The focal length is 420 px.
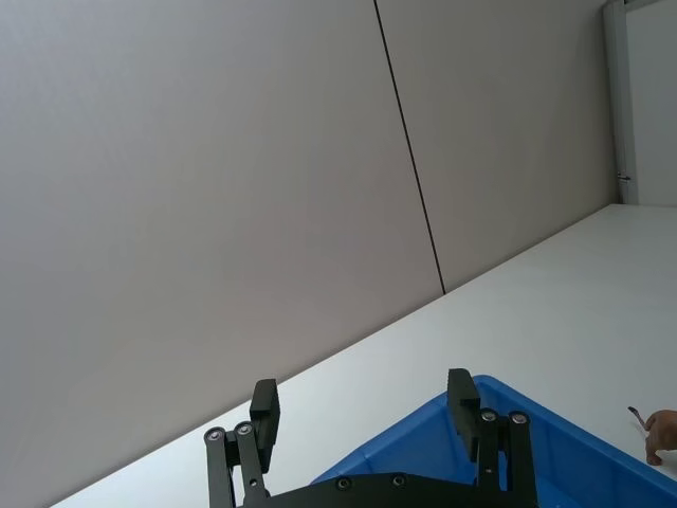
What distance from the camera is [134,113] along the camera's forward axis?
43.6 cm

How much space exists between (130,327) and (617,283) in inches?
23.95

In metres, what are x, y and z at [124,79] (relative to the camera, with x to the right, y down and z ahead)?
(-0.224, -0.174, 0.428)

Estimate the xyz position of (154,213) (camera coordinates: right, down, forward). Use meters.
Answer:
(-0.202, -0.038, 0.453)

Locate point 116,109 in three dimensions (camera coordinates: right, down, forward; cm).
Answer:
(-23.1, -14.3, 42.8)

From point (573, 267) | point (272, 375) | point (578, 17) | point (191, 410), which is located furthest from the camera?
point (578, 17)

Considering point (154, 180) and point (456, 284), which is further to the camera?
point (456, 284)

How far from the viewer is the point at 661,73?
64.4cm

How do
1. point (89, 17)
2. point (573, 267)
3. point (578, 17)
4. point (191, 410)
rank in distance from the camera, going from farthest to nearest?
1. point (578, 17)
2. point (573, 267)
3. point (191, 410)
4. point (89, 17)

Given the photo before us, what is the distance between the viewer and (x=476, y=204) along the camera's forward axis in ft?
2.162

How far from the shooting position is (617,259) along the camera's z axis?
608 mm

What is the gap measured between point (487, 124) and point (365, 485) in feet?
2.023

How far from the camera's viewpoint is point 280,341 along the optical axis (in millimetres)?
544

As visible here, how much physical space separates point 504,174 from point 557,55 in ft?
0.705

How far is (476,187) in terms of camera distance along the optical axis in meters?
0.654

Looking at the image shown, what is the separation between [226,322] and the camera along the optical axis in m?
0.506

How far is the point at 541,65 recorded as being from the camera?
2.177 ft

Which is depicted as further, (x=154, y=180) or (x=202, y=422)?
(x=202, y=422)

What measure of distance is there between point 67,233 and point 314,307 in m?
0.296

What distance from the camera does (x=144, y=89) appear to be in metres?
0.437

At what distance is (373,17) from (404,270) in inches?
13.62

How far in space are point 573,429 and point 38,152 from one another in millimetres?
514

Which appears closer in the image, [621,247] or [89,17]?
[89,17]
